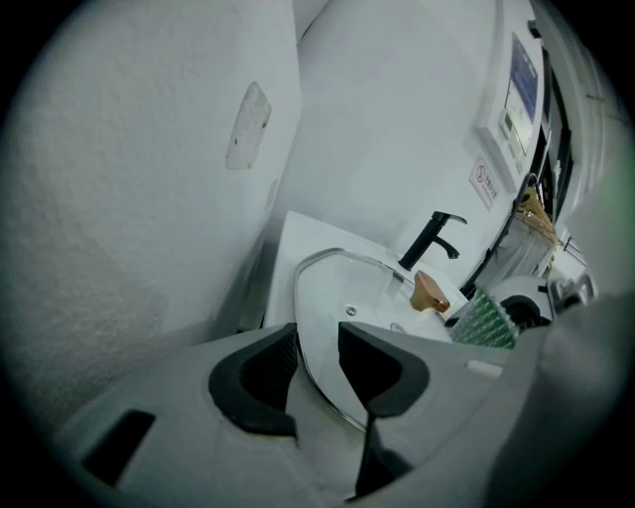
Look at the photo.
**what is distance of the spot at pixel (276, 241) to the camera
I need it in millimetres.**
around 421 millimetres

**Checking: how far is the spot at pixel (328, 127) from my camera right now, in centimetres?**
around 28 centimetres

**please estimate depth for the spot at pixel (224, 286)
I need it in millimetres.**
around 153 millimetres

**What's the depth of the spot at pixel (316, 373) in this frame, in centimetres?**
around 10 centimetres

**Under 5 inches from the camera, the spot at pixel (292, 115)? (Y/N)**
N

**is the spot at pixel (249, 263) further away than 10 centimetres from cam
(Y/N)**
Y

